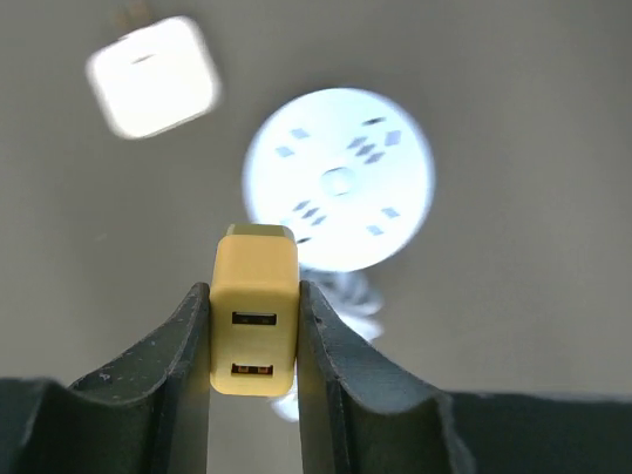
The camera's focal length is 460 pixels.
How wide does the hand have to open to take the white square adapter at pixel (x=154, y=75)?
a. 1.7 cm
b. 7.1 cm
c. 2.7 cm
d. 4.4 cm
b.

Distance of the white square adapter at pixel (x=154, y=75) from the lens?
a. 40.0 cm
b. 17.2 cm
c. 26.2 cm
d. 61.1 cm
c.

